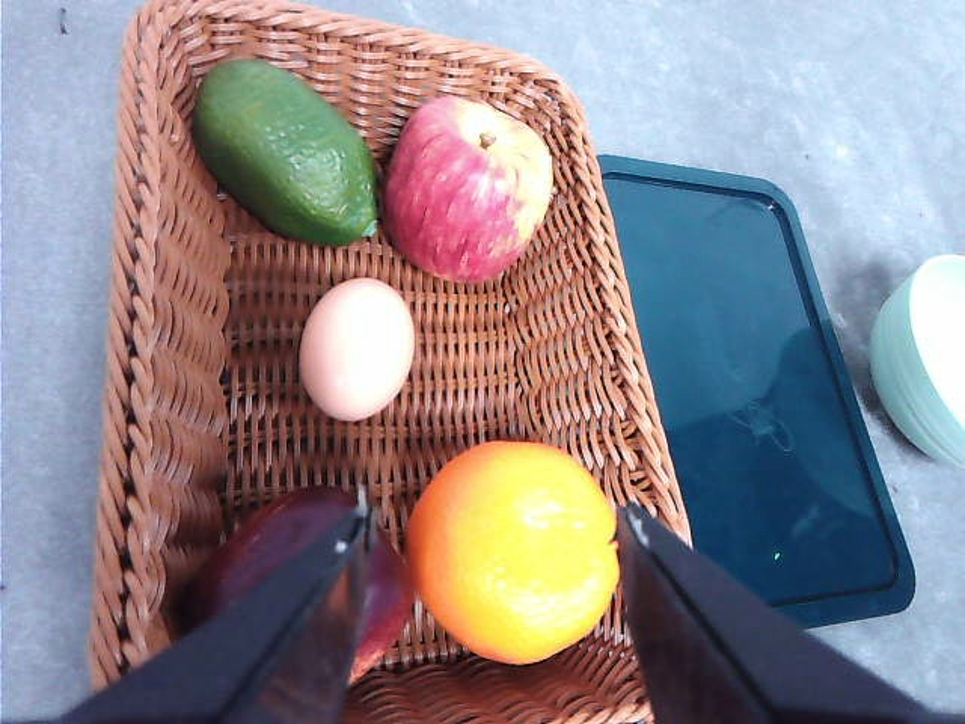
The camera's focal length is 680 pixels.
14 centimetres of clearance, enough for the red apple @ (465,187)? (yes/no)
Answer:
yes
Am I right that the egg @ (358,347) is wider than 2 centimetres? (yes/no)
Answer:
yes
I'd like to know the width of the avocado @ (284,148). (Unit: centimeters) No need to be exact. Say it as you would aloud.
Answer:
six centimetres
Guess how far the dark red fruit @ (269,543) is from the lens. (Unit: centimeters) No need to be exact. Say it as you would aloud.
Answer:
twenty centimetres
